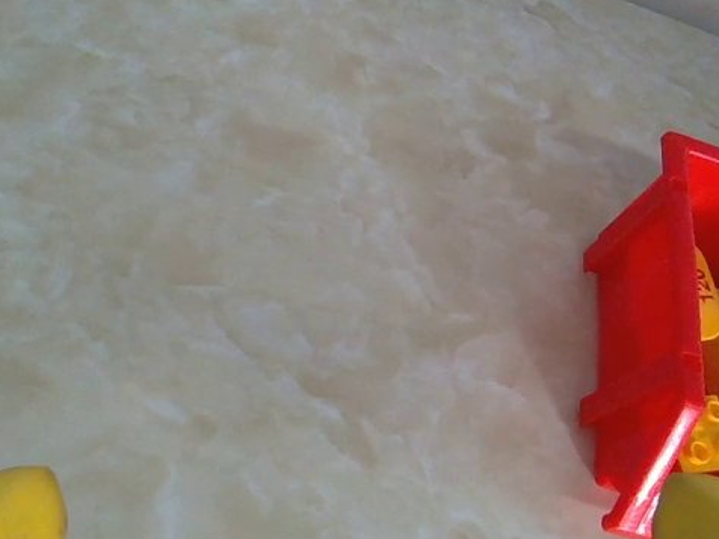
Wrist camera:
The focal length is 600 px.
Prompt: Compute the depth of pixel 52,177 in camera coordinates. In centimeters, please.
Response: Close to 29.5cm.

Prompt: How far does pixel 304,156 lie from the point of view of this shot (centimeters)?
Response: 33.5cm from the camera.

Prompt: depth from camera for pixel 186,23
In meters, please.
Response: Roughly 0.368m.

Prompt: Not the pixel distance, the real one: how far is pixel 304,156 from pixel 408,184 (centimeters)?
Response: Somewhere around 6.1cm.

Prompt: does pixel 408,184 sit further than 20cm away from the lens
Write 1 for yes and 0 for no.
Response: 1

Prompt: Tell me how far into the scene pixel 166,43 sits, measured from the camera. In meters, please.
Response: Roughly 0.357m from the viewpoint.

